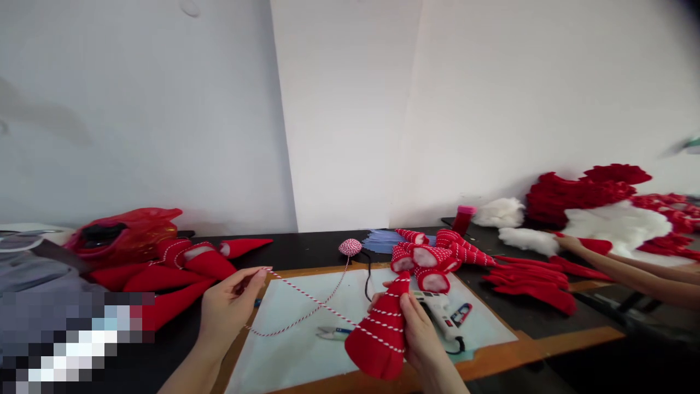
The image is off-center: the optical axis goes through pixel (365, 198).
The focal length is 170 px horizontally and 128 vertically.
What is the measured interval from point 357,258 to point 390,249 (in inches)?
5.21

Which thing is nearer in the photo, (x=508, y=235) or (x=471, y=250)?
(x=471, y=250)

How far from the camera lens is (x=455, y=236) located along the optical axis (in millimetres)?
679

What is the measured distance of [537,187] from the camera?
1065 mm

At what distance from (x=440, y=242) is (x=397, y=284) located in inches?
17.60

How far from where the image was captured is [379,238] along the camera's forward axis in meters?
0.726

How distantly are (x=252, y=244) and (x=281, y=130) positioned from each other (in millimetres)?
541

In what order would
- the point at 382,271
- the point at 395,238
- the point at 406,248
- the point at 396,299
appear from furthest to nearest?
the point at 395,238, the point at 406,248, the point at 382,271, the point at 396,299

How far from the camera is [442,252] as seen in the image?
1.656 feet

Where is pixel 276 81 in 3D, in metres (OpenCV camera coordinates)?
(-0.267, -0.467, 0.513)

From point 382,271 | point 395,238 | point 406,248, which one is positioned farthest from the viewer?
point 395,238

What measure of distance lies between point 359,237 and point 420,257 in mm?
310

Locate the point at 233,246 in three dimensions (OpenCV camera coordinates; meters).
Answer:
(-0.431, 0.203, 0.555)

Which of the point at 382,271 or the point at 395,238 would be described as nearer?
the point at 382,271

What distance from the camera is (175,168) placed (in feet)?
2.129

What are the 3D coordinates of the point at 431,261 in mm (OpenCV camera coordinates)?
(180, 225, 469)

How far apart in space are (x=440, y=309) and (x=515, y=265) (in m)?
0.369

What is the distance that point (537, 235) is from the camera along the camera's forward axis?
724 millimetres

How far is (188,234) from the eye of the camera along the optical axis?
76.8 centimetres

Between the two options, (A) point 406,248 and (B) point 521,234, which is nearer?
(A) point 406,248

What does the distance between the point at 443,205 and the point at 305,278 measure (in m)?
0.937

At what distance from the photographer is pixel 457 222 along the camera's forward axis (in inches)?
32.51

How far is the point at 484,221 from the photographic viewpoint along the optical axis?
2.979 feet
